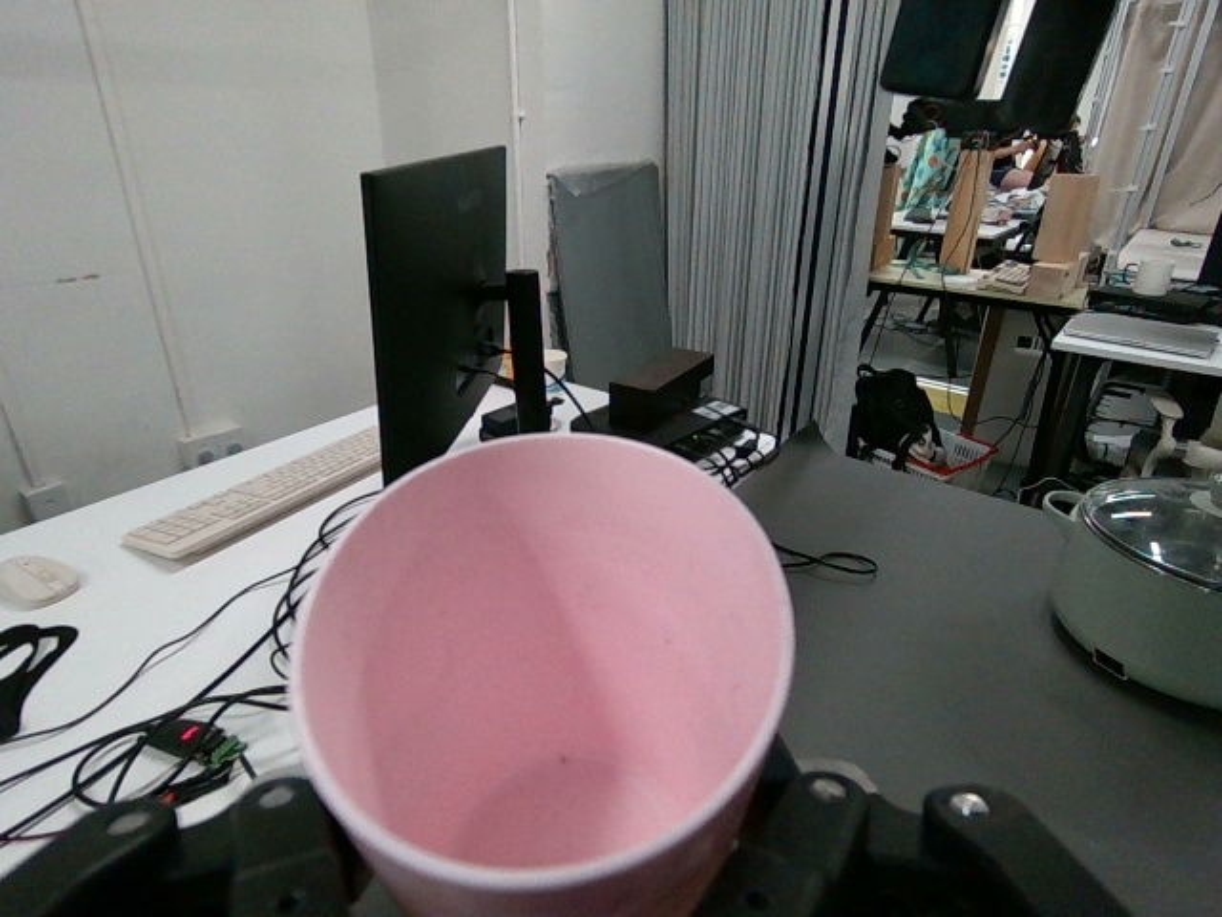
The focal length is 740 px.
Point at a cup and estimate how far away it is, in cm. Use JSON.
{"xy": [545, 669], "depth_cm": 16.5}
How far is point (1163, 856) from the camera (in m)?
0.557
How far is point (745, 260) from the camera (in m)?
2.369
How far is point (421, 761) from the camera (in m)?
0.146
